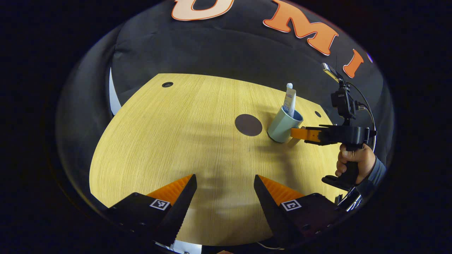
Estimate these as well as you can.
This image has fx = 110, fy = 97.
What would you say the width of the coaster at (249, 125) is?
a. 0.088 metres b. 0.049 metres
a
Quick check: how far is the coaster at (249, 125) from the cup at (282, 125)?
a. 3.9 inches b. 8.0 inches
a
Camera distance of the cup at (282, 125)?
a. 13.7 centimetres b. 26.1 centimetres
b
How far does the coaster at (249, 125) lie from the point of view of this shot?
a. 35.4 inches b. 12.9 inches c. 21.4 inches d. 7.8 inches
b
